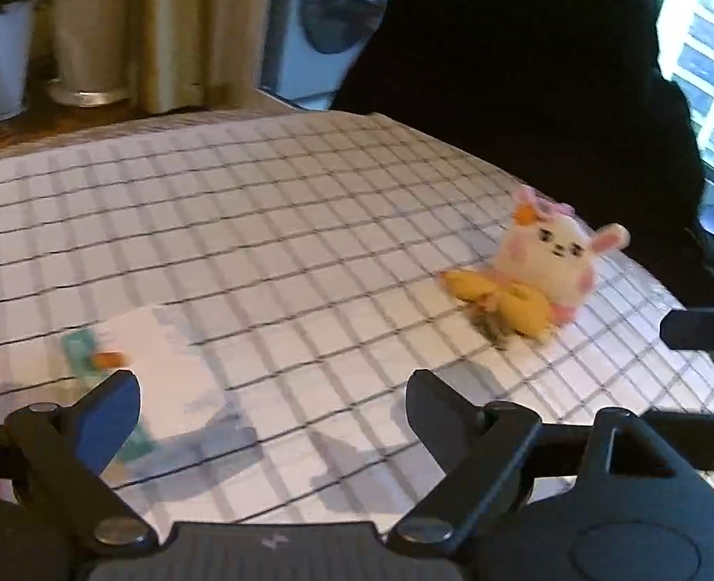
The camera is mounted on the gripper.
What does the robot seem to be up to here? It looks like a tabletop pick-up task with the open gripper over a few small items, though the exact target isn't clear.
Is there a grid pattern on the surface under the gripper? Yes, the surface has dark grid lines on a white background.
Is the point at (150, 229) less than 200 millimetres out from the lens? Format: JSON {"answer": false}
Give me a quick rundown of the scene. A dark gripper is held over a table with a white checked cloth. A flat white and teal item lies on the left, and a white bunny plush with something yellow beside it is on the right. Someone or something in black is behind the table, with a front-loading appliance further back.
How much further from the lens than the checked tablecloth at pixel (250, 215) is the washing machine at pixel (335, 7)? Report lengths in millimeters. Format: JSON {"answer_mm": 1281}
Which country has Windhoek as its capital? Namibia
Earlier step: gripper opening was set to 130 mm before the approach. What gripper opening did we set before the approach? 130 mm
